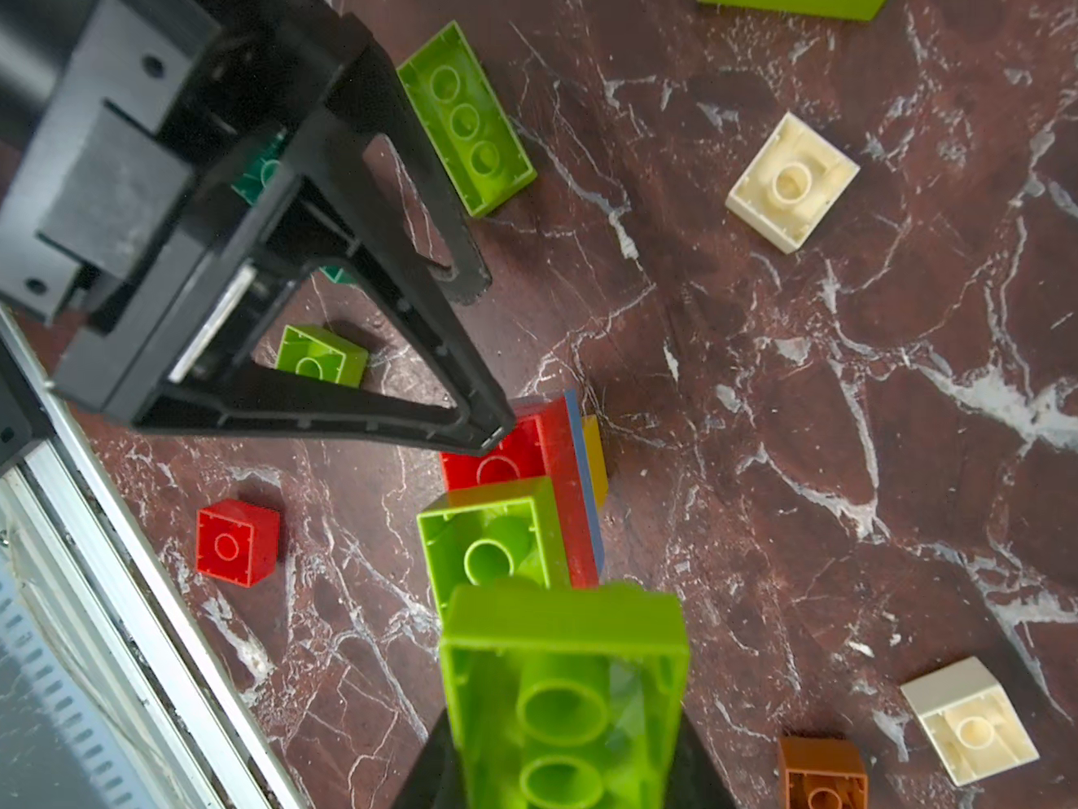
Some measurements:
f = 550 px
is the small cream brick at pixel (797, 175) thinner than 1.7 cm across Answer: No.
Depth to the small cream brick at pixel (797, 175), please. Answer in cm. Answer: Roughly 19.8 cm.
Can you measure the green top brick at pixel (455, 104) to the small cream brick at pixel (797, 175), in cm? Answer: Roughly 13.8 cm.
